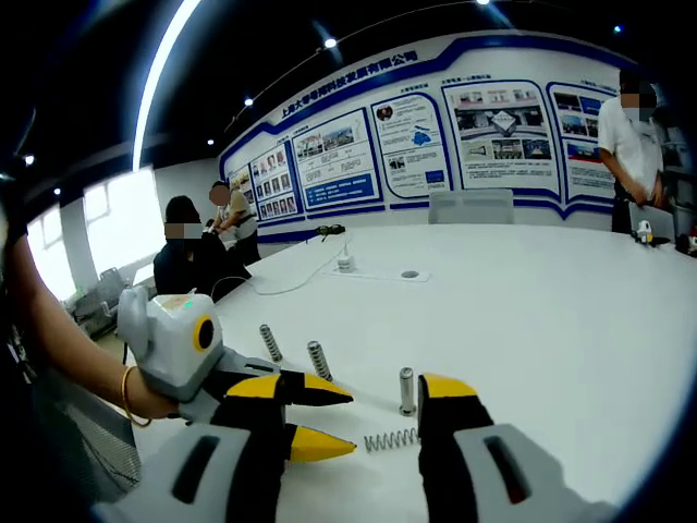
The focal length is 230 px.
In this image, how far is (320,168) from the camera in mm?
2620

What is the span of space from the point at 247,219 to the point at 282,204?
106.4 centimetres

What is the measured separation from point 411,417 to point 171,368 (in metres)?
0.204

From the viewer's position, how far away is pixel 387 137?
2018 mm

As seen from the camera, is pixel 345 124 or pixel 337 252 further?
pixel 345 124

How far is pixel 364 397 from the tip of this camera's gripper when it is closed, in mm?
119

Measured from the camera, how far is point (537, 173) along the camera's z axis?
4.407 ft

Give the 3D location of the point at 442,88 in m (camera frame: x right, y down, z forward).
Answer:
(0.827, -1.660, 1.488)

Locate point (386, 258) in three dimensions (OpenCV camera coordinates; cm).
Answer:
(9.6, -3.2, 64.9)

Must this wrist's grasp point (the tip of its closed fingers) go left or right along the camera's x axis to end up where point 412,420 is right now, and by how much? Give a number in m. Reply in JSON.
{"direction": "right", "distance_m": 0.052}

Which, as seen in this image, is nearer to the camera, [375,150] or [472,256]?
[472,256]

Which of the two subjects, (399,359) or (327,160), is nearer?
(399,359)

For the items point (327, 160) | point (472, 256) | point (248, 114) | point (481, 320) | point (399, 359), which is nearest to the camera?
point (399, 359)

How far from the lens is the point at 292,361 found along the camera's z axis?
11.64 inches

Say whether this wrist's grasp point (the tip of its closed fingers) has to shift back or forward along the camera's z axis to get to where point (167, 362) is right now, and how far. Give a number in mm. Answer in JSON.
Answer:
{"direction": "back", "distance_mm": 25}

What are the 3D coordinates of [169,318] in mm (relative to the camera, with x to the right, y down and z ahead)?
(-116, 31, 109)

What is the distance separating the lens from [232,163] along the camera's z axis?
12.086ft

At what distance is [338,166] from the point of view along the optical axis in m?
2.469

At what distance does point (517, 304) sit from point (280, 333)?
40.4cm

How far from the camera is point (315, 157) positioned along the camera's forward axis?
2.591 metres

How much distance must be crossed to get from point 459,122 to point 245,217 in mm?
2345

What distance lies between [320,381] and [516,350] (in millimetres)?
234

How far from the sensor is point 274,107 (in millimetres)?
2617

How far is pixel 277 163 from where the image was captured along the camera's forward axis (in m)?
3.000

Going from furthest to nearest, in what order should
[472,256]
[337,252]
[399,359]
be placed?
1. [337,252]
2. [472,256]
3. [399,359]

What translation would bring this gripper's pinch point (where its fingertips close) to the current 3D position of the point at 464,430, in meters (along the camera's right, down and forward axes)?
(0.031, -0.011, -0.073)

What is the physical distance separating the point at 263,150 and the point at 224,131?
1513 millimetres
